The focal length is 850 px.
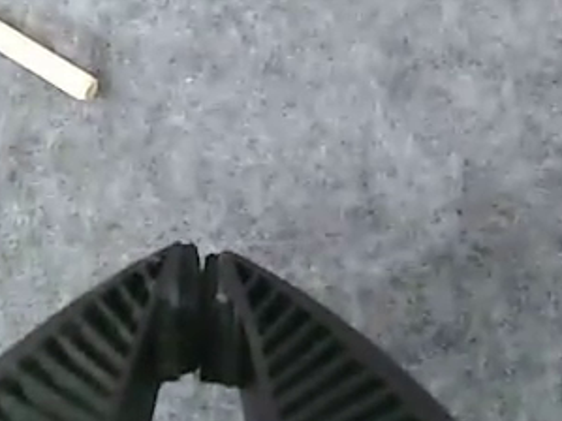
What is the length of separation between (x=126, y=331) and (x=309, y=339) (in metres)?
0.02

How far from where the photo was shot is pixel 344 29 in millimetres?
176

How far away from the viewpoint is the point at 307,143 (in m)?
0.17

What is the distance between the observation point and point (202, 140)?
0.17 metres

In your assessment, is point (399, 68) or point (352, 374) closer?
point (352, 374)

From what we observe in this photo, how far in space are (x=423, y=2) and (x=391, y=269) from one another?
2.25 inches

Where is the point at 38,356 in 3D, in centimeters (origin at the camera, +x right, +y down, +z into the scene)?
(-2.9, 1.8, 10.4)

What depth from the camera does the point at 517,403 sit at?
0.15 metres

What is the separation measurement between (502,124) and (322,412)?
0.296ft

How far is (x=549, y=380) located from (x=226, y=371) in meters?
0.07

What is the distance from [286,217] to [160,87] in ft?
0.13

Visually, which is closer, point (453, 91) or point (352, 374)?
point (352, 374)

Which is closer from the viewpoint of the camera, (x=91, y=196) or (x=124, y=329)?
(x=124, y=329)

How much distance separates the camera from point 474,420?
155 millimetres

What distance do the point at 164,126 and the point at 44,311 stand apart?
4.3 cm

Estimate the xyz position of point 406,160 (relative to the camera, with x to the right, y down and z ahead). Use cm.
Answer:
(2.5, -1.0, 16.7)

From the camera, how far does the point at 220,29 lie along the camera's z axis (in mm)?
178

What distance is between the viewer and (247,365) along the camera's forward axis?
110 millimetres

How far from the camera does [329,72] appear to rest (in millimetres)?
173

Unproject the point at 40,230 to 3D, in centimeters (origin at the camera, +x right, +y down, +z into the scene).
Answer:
(-4.8, 0.4, 16.9)

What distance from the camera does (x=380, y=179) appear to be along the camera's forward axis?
16.7cm
